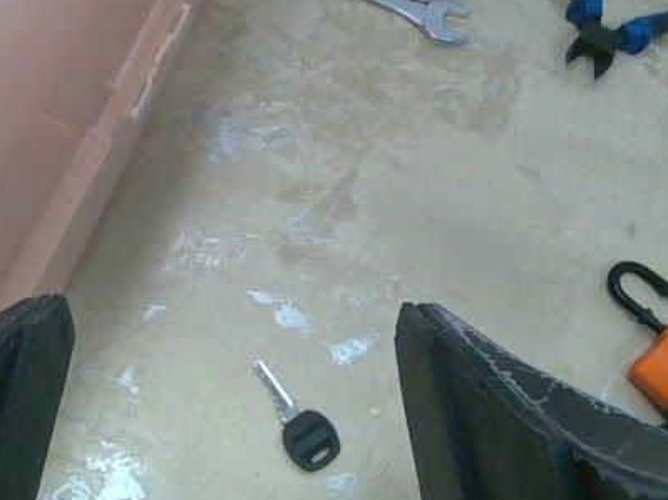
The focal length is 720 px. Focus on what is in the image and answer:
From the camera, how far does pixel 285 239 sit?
0.413m

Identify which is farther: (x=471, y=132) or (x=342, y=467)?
(x=471, y=132)

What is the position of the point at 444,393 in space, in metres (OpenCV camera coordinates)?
(0.017, 0.022, 0.116)

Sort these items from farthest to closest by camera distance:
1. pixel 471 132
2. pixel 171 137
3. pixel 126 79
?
pixel 471 132
pixel 171 137
pixel 126 79

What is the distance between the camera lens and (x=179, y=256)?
40.0 centimetres

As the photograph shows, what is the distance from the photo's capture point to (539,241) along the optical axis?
43.9 centimetres

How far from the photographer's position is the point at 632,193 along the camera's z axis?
1.515 feet

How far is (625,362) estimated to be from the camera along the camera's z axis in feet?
1.385

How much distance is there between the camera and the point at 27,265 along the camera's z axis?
0.269 meters

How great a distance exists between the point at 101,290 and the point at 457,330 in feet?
0.992

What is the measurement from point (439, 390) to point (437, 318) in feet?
0.051

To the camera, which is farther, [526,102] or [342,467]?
[526,102]

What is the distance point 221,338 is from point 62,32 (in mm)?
191

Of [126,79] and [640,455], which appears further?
[126,79]

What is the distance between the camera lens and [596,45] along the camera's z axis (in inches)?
18.80

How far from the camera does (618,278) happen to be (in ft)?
1.426

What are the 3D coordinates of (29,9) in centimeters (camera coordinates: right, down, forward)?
(-10.2, -8.1, 22.7)

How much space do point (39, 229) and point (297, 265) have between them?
0.547ft

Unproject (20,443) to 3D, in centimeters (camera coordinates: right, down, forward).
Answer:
(-5.2, 3.2, 11.7)

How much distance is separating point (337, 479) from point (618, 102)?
0.304 meters

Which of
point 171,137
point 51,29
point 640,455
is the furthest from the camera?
point 171,137

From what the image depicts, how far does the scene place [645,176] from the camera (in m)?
0.467

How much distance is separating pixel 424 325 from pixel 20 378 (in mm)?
68
